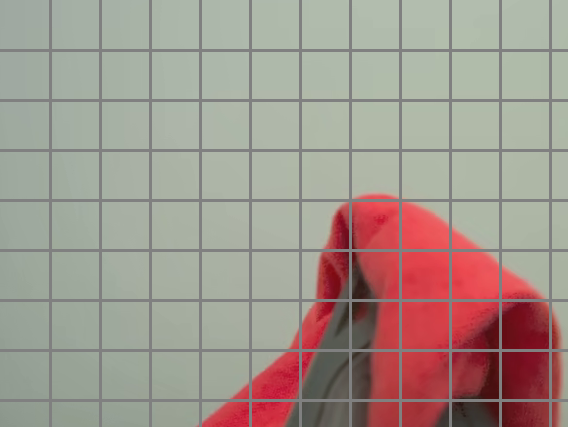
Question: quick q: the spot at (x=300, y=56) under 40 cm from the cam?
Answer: No.

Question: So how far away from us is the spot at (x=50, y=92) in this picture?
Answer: Close to 62.7 cm.

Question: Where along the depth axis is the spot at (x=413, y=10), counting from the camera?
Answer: It's 50.6 cm away.

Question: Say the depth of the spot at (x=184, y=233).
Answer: It's 63.1 cm away.

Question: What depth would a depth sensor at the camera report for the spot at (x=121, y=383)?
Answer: I'd estimate 71.0 cm.

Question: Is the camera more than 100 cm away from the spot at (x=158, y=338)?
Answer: No.

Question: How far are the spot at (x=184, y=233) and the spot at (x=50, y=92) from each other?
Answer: Straight line: 22.7 cm.

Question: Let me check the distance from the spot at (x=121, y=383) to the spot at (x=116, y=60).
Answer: approx 43.4 cm

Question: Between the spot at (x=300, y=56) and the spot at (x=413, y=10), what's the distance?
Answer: Roughly 13.3 cm.

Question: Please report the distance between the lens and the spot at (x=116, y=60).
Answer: The spot at (x=116, y=60) sits about 59.8 cm away.

